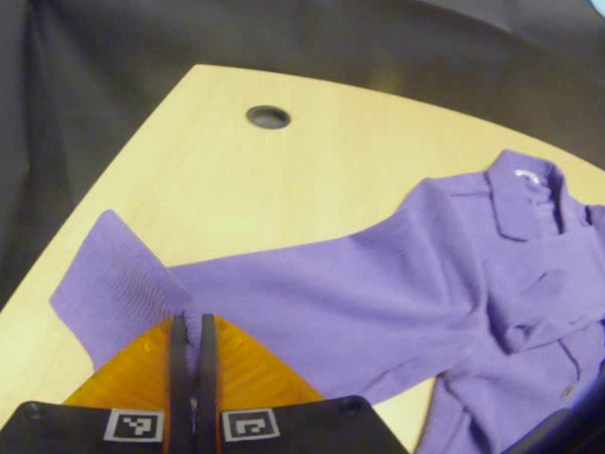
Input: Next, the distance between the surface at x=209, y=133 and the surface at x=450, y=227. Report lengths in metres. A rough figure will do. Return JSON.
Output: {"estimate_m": 0.29}
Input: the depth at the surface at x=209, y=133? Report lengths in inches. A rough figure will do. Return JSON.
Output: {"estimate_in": 14}
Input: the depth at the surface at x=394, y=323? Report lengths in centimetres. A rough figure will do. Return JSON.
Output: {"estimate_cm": 22}
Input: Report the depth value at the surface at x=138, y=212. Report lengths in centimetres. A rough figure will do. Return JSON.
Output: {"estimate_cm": 26}
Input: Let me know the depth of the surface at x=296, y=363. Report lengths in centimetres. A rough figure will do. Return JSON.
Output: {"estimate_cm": 18}
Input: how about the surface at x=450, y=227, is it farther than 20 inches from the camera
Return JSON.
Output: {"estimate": false}
